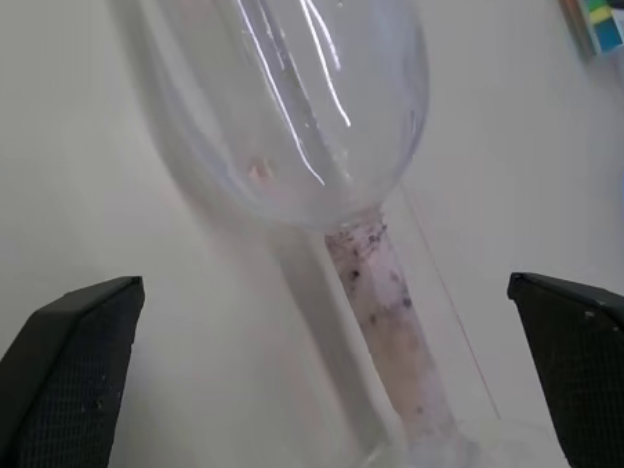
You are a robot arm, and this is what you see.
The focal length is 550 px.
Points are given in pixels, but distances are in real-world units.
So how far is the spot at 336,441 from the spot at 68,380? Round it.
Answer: About 12 centimeters
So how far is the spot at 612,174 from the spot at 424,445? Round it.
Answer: About 37 centimeters
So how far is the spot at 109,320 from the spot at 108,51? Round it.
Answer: About 9 centimeters
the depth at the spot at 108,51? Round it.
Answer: About 14 centimeters
